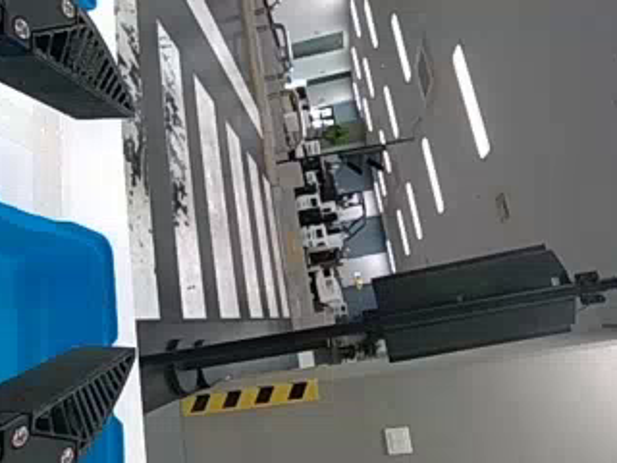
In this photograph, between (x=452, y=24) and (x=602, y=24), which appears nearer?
(x=602, y=24)

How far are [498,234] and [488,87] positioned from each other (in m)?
1.53

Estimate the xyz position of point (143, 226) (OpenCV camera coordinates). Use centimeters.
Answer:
(-93.8, -2.7, 232.6)

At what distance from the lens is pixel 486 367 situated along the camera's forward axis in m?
2.21

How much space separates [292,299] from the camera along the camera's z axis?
7161 mm

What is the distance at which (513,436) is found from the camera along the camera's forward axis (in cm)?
213.4

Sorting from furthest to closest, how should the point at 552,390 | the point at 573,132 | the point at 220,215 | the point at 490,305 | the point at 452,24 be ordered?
1. the point at 452,24
2. the point at 220,215
3. the point at 573,132
4. the point at 552,390
5. the point at 490,305

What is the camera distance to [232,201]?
4353mm

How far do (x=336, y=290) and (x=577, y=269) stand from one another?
6510mm

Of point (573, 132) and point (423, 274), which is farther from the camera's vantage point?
point (573, 132)

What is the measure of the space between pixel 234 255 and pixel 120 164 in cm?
345.5

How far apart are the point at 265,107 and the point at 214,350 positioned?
6.19m

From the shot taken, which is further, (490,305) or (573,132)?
(573,132)

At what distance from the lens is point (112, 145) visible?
26.37 inches

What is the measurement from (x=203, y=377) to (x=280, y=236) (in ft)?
14.95

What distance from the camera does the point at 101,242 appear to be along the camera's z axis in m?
0.46

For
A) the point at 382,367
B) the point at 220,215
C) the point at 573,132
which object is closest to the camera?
the point at 382,367

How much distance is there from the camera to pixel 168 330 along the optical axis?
239.3cm

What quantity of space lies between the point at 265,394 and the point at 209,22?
4341 mm

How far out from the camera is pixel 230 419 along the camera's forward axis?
232.2 cm

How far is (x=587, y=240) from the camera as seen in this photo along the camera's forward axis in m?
3.01

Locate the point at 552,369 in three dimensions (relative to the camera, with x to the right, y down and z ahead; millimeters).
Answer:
(1225, 696, 2167)

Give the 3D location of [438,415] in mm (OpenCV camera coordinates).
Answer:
(667, 951, 2193)
